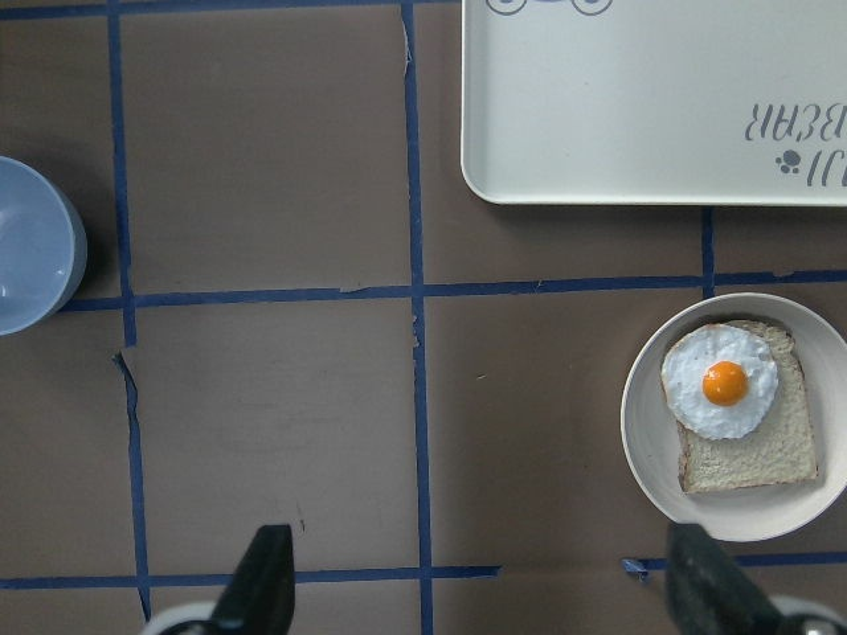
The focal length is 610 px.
Compare the plate located at (x=762, y=512) and the fried egg: which one is closer to the gripper's fingertips?
a. the fried egg
b. the plate
a
Which way does the bread need to move, left or right, to be horizontally centred in the photo?
a. right
b. left
b
